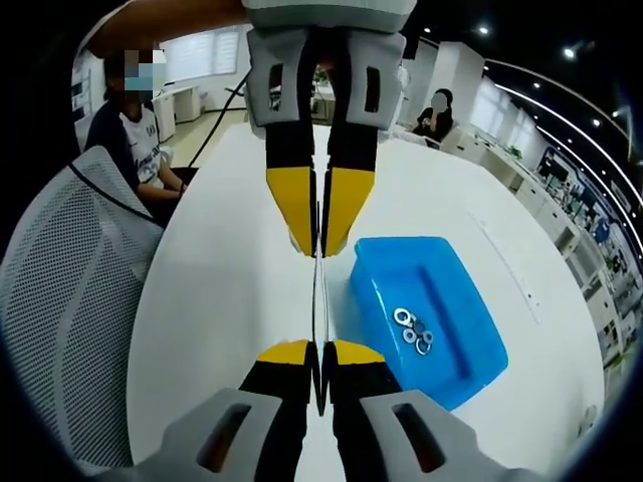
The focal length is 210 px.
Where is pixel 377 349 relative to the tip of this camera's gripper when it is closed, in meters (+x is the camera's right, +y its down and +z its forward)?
(0.041, 0.026, 0.034)

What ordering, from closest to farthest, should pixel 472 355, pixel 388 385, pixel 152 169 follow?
pixel 388 385 → pixel 472 355 → pixel 152 169

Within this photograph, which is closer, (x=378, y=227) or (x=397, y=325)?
(x=397, y=325)

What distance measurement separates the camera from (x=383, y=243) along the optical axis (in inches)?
7.95

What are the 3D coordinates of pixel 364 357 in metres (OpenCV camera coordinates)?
(0.018, 0.049, 0.082)

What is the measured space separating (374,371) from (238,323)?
0.461ft

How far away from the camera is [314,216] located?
10.2 centimetres

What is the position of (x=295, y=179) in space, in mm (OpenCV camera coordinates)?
(-13, -30, 92)

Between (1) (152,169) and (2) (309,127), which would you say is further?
(1) (152,169)

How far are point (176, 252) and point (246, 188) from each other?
155mm

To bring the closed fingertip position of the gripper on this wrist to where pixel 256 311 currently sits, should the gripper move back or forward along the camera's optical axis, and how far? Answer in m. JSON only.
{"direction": "forward", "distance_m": 0.059}

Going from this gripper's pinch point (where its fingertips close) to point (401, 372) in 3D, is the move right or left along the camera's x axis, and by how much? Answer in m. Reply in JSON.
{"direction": "right", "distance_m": 0.049}

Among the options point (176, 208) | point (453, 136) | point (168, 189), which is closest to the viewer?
point (176, 208)

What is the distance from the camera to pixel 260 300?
0.633 ft

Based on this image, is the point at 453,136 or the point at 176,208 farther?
the point at 453,136

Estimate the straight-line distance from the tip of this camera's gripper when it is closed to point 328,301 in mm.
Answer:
79

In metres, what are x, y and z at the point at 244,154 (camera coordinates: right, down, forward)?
(-0.170, -0.198, 0.405)

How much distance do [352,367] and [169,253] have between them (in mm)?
238

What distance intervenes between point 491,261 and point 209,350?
433 mm

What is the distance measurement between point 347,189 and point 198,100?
458.7cm

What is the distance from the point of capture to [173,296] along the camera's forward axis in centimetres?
17.2

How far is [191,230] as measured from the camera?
236 mm

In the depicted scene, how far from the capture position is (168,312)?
0.159m

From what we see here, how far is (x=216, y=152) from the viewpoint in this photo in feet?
1.319

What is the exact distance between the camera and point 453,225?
34.8cm

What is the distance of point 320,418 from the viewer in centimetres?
12.7

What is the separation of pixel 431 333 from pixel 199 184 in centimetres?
39.8
